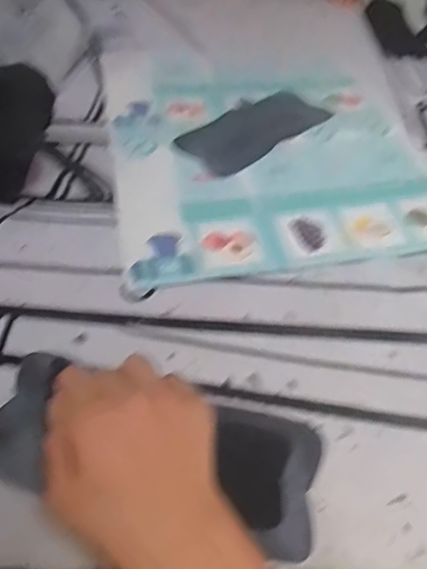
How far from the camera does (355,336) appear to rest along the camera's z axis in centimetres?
45.7

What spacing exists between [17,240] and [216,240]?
0.203 meters

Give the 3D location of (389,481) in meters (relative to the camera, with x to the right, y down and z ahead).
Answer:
(0.126, 0.140, 0.374)

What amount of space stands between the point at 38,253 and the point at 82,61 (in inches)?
16.12

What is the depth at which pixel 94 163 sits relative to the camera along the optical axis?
0.624 m

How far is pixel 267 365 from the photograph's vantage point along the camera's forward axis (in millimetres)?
435

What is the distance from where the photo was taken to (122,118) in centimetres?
69.8

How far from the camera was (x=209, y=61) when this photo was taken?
0.863m

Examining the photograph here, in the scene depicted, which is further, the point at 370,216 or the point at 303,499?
the point at 370,216

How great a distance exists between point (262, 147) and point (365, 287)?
23.5cm

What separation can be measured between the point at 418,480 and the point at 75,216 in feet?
1.348

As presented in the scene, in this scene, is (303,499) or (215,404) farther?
(215,404)

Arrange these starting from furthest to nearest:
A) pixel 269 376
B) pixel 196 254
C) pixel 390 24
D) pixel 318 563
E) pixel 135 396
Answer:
pixel 390 24, pixel 196 254, pixel 269 376, pixel 318 563, pixel 135 396

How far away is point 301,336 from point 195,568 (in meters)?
0.220

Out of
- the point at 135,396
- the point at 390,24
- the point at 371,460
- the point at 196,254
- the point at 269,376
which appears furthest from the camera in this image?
the point at 390,24

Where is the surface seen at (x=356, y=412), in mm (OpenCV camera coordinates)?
(113, 100, 411)

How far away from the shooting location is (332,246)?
0.526 m

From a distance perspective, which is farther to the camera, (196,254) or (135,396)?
(196,254)

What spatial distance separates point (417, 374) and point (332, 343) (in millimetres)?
74

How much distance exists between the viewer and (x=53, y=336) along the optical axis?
454 millimetres

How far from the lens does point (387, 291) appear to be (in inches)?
19.47

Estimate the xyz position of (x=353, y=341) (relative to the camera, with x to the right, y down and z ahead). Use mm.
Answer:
(123, 50, 453)

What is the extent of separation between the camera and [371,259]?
0.517 metres
